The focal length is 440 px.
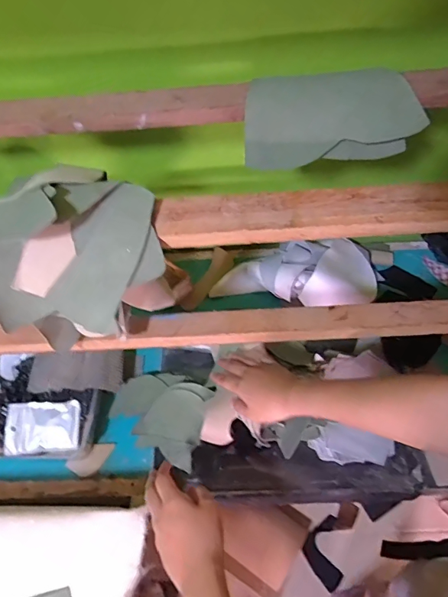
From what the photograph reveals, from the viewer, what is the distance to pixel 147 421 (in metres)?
0.707

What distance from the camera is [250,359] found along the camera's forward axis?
635 mm

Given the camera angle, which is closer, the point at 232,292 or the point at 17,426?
the point at 17,426

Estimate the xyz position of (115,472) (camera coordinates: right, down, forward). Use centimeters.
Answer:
(-16.3, 25.7, 69.7)

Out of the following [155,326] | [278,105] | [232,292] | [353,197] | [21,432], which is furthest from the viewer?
[232,292]

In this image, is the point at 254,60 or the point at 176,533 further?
the point at 254,60

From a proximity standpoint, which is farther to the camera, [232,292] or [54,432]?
[232,292]

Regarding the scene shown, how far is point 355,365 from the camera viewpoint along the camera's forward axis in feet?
2.252

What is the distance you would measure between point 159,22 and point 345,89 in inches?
11.28

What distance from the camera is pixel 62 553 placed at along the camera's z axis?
523 mm

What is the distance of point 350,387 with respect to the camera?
19.16 inches

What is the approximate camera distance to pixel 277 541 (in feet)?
3.859

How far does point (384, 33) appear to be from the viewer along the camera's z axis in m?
0.555

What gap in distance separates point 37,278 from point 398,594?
84.0 cm

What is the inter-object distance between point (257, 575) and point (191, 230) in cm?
106.6

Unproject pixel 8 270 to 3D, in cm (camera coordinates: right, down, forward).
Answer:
(-16.9, -2.4, 34.8)

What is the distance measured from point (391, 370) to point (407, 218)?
384mm

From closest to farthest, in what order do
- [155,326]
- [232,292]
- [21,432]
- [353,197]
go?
1. [353,197]
2. [155,326]
3. [21,432]
4. [232,292]

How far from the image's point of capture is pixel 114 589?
20.21 inches

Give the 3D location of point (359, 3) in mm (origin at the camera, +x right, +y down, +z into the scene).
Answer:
(176, -384, 533)

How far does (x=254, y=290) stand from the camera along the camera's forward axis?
0.830m

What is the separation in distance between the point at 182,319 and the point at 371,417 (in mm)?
233

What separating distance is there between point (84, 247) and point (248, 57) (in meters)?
0.368
